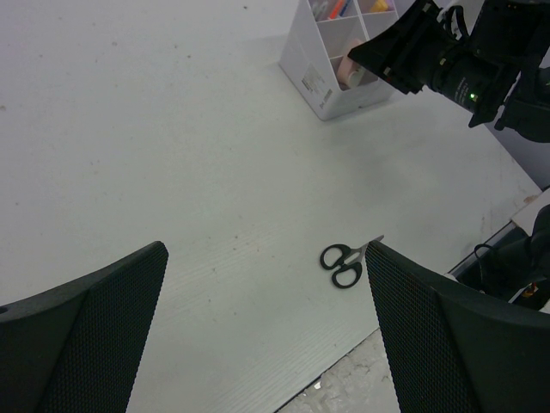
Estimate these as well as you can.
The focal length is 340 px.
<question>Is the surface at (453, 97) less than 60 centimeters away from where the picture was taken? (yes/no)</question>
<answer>yes</answer>
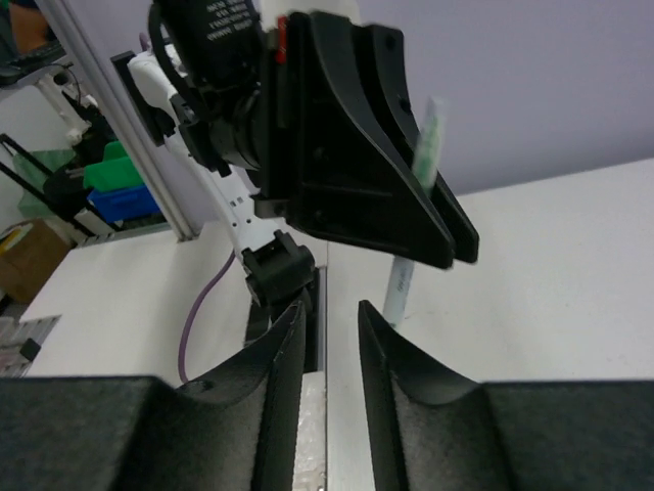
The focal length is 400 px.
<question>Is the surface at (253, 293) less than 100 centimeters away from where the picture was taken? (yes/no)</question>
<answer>yes</answer>
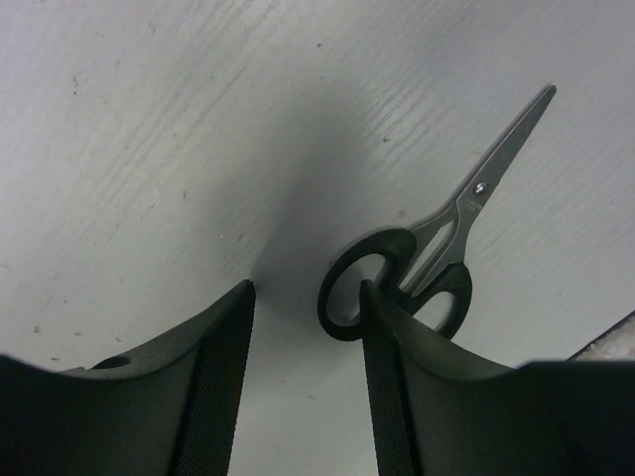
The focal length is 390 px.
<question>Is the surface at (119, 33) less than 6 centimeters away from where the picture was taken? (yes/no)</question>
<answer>no</answer>
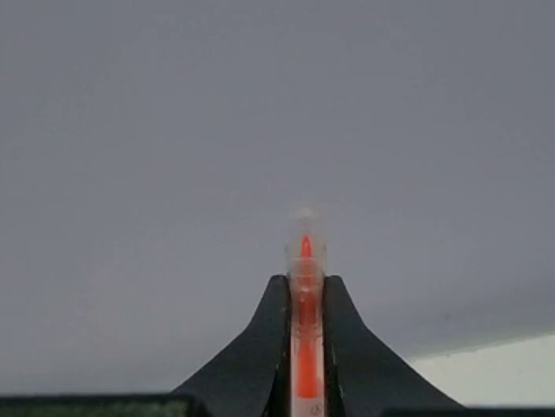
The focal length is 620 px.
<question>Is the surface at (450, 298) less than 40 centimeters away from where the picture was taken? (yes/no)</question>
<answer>no</answer>
